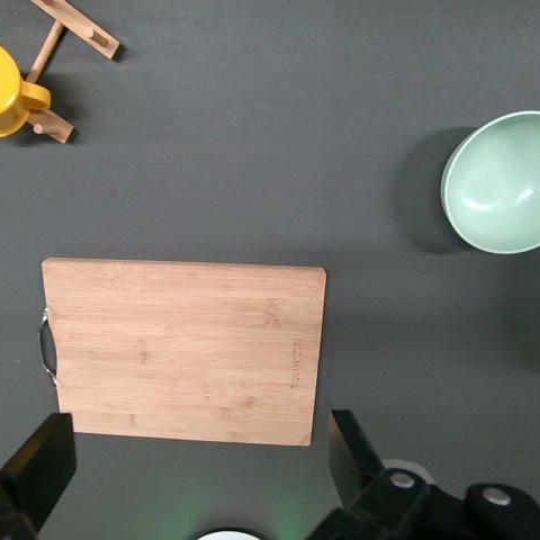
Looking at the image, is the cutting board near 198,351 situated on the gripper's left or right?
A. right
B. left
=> B
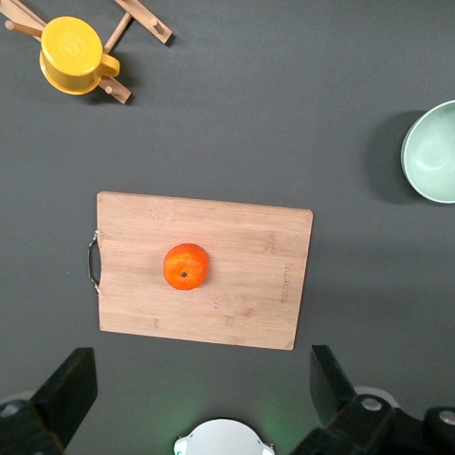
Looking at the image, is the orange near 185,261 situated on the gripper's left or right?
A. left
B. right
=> A
